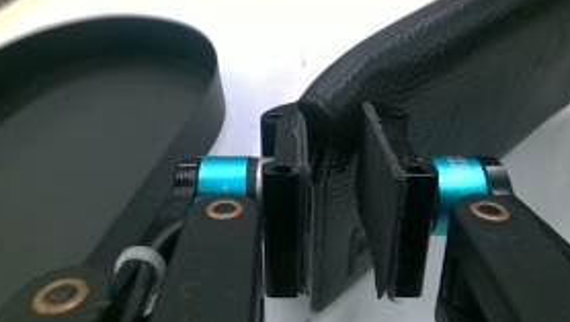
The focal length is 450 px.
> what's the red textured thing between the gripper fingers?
It's black, not red.
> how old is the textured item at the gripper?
Can't tell its age from a photo.
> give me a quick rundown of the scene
A gripper with black fingers and bright blue joint parts is positioned around the edge of a black, leather-look item. To the left is a dark, shallow, tray-like object with a rounded end. Both are on a white surface.
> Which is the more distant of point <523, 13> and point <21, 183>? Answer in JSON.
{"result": "point <21, 183>"}
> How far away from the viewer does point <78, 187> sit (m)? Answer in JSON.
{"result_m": 0.224}
